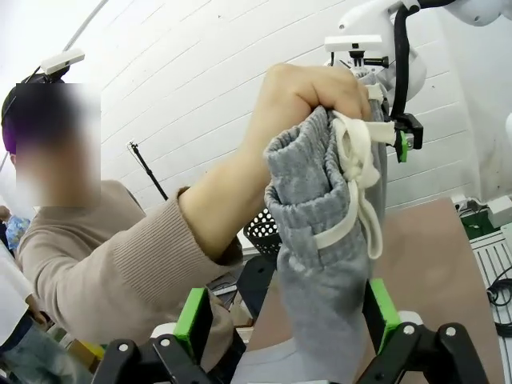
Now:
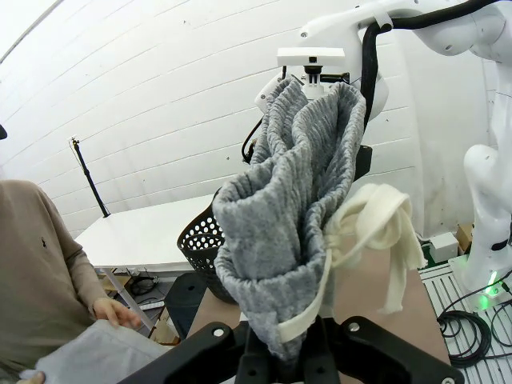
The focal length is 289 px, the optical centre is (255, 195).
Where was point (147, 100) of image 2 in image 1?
[197, 96]
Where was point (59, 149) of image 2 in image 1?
[119, 153]
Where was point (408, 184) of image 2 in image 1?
[463, 148]
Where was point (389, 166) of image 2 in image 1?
[443, 132]
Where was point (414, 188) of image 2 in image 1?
[468, 152]
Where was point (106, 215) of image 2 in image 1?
hidden
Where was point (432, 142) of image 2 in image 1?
[480, 103]
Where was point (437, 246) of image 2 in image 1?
[494, 211]
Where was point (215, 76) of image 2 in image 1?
[259, 64]
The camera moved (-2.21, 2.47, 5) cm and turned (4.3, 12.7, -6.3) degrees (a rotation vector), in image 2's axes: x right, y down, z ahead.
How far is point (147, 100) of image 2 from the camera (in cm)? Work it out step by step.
Match in image 1: (197, 96)
Lens distortion: too large to triangulate
Estimated depth: about 170.3 cm
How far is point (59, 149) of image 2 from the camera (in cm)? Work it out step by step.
Match in image 1: (119, 153)
Lens distortion: too large to triangulate
Estimated depth: about 195.7 cm
